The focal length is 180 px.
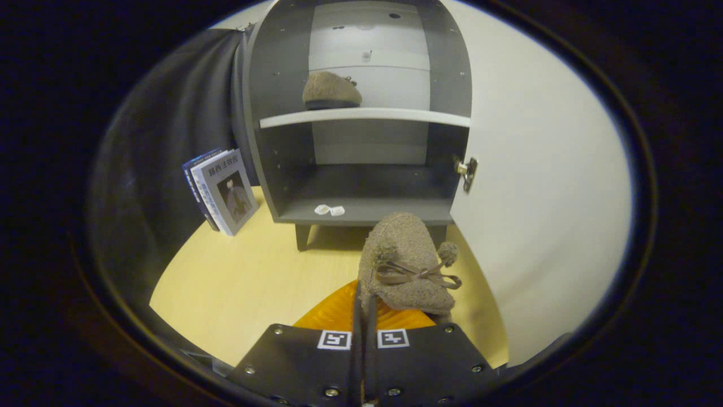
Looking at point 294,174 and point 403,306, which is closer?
point 403,306

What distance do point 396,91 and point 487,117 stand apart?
335 mm

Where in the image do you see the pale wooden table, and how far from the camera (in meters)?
[242, 282], 0.316 meters

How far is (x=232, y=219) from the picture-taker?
446 millimetres

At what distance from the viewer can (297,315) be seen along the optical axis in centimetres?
27.0

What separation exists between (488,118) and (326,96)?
229mm

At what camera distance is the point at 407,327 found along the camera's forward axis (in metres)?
0.076

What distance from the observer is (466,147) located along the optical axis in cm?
24.2

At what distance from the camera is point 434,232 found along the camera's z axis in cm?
38.4

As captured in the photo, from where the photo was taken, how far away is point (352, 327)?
7.9cm

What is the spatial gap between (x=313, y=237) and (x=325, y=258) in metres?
0.082

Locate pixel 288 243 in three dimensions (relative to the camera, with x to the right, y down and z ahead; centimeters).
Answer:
(-19.4, 9.3, 42.8)

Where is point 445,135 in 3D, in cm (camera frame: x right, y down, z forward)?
(17.0, -18.4, 34.0)

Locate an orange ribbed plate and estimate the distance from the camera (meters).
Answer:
[339,314], 0.093 meters

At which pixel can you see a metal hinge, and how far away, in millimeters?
(467,169), 247 millimeters

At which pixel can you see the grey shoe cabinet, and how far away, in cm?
[361,212], 33.1 cm

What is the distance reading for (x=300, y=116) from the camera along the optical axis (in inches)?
8.68

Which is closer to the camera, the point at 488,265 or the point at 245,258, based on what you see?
the point at 488,265

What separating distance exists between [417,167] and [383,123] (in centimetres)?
17.5

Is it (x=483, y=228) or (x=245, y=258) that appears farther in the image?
(x=245, y=258)

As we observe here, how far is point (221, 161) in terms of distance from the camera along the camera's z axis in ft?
1.204
